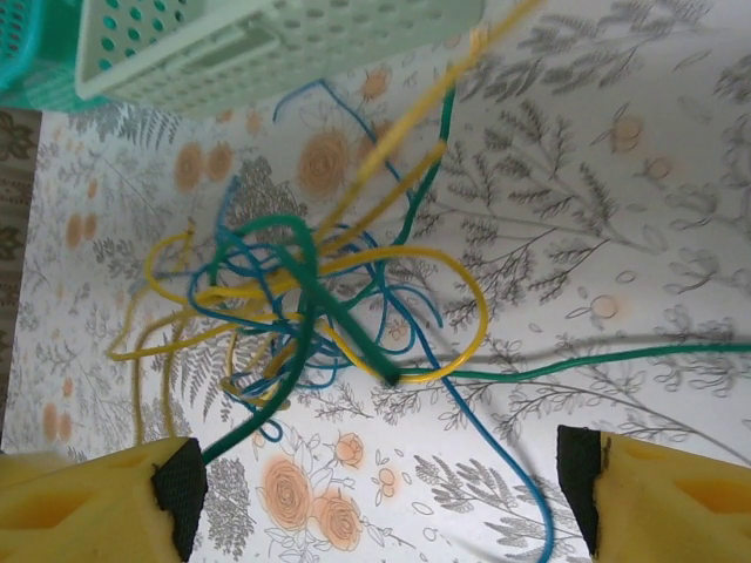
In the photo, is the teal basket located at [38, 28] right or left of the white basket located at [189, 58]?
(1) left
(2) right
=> 1
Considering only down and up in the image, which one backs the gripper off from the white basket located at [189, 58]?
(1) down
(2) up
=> 1
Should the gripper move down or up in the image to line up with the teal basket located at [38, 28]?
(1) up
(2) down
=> 1
